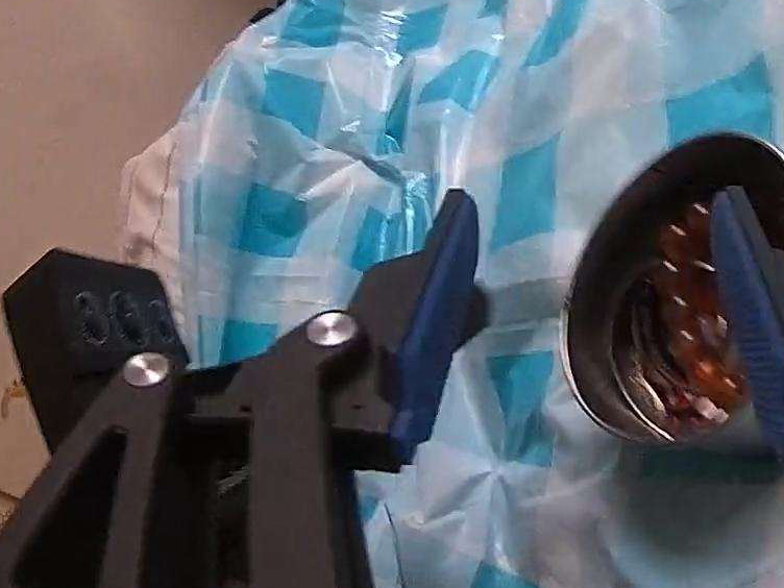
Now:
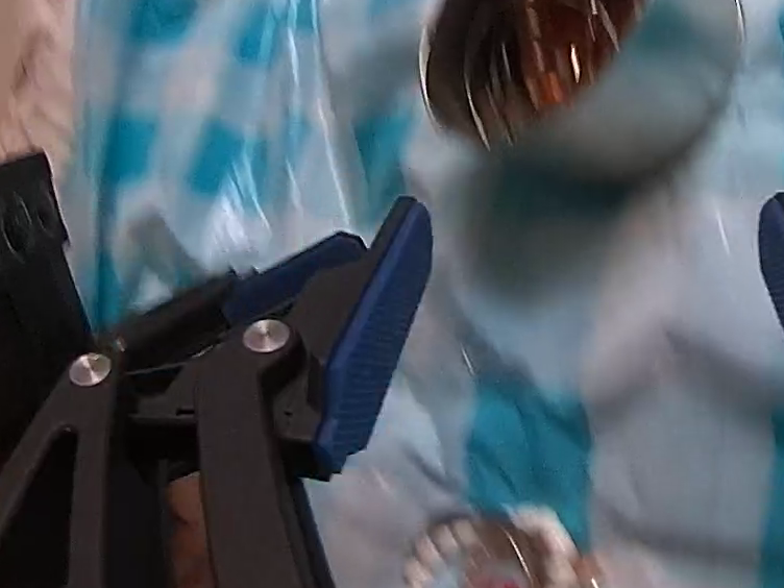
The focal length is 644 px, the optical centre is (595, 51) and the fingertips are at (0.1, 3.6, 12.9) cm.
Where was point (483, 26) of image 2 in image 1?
[621, 286]
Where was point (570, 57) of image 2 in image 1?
[717, 326]
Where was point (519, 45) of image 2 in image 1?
[661, 309]
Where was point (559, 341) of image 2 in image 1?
out of view
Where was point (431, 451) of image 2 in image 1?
out of view
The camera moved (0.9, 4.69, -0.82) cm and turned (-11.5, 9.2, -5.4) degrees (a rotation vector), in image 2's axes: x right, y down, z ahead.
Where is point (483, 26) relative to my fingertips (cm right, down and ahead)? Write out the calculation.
Same point in image 1: (621, 286)
Lens distortion: too large to triangulate
Depth ≈ 22.9 cm
Right of the camera = (x − centre x) × depth ÷ focal length = (483 − 595) × 22.9 ÷ 644 = -4.0 cm
Down from the camera = (y − centre y) × depth ÷ focal length = (26 − 51) × 22.9 ÷ 644 = -0.9 cm
From the fingertips = (right, down, depth) − fingertips = (-4.0, -0.9, 22.9) − (0.1, 3.6, 12.9) = (-4.1, -4.5, 10.0) cm
Between the fingers? no
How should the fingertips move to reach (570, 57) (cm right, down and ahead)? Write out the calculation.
Same point in image 1: (717, 326)
Lens distortion: too large to triangulate
Depth ≈ 20.1 cm
Right of the camera = (x − centre x) × depth ÷ focal length = (570 − 595) × 20.1 ÷ 644 = -0.8 cm
Down from the camera = (y − centre y) × depth ÷ focal length = (57 − 51) × 20.1 ÷ 644 = 0.2 cm
From the fingertips = (right, down, depth) − fingertips = (-0.8, 0.2, 20.1) − (0.1, 3.6, 12.9) = (-0.9, -3.4, 7.2) cm
Between the fingers? no
